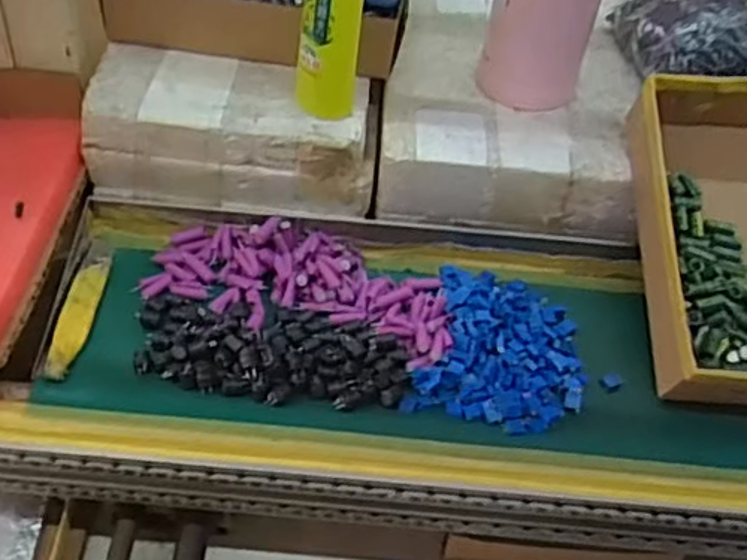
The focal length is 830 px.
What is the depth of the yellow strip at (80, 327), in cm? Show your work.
Edge pixels: (99, 260), (52, 380)
Real span: about 8.7 cm
Span in pixels = sqrt((99 - 52)^2 + (380 - 260)^2) = 129 px
Depth = focal length * real span / span in pixels = 830 * 8.7 / 129 = 56.0 cm
